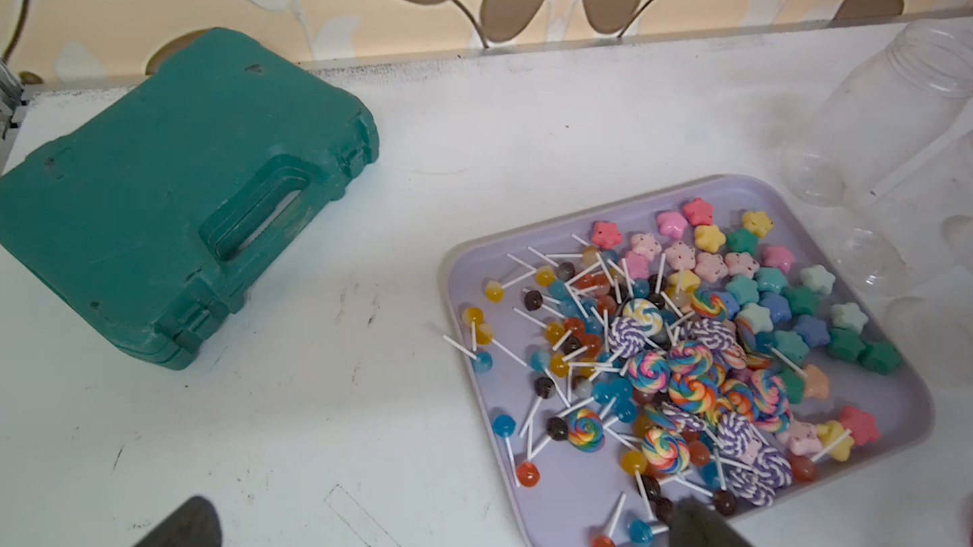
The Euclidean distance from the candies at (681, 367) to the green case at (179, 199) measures 37 cm.
